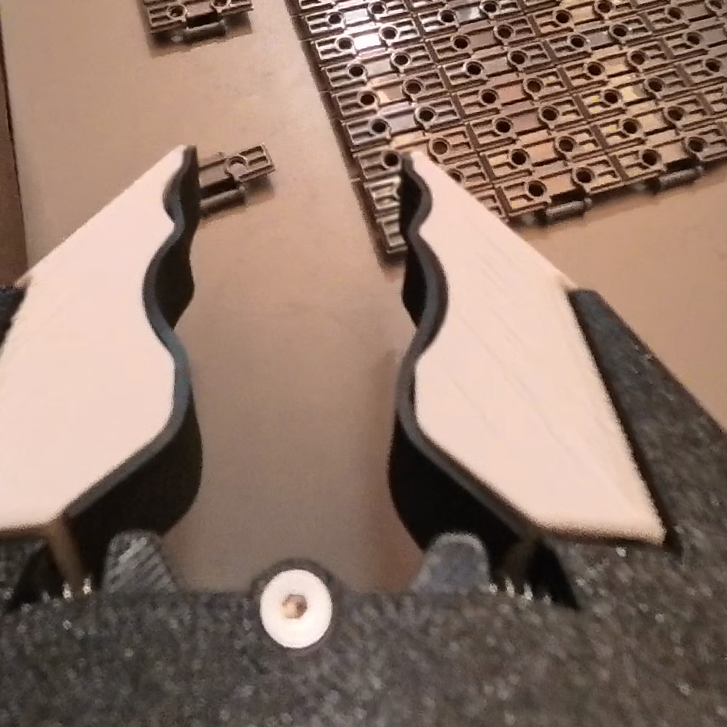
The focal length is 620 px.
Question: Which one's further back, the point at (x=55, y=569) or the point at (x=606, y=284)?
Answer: The point at (x=606, y=284)

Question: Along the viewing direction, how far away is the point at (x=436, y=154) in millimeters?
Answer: 188 mm

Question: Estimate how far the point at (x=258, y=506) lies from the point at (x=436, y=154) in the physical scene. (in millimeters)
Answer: 114 mm

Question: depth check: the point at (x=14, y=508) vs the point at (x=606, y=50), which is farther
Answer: The point at (x=606, y=50)

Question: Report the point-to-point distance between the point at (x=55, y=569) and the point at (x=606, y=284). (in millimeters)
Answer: 166 mm

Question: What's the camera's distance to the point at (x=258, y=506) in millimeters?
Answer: 170 mm

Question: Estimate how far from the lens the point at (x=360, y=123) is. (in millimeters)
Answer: 188 mm

